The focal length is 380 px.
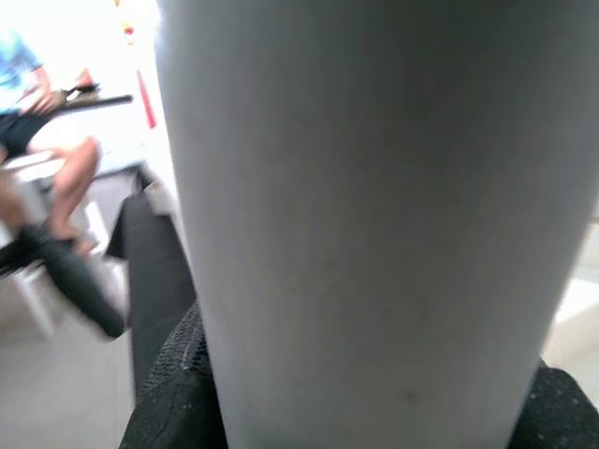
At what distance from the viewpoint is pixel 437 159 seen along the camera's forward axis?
46mm

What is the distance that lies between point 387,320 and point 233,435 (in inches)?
1.29

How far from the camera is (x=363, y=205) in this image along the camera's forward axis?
48 millimetres

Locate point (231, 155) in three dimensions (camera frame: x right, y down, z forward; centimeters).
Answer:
(-0.9, -0.9, 5.2)

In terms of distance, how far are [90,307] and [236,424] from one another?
0.144 metres

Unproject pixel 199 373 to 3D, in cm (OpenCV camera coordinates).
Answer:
(-1.6, 2.5, 6.2)

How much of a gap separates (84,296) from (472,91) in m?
0.183

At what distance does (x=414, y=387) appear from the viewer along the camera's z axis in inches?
2.21

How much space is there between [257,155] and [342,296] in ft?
0.073

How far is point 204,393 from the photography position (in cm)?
6.0

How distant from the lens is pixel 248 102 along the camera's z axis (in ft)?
0.160

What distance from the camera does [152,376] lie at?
2.49 inches

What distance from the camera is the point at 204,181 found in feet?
0.183

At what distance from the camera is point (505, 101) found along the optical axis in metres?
0.045

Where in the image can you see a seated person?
(38,141)
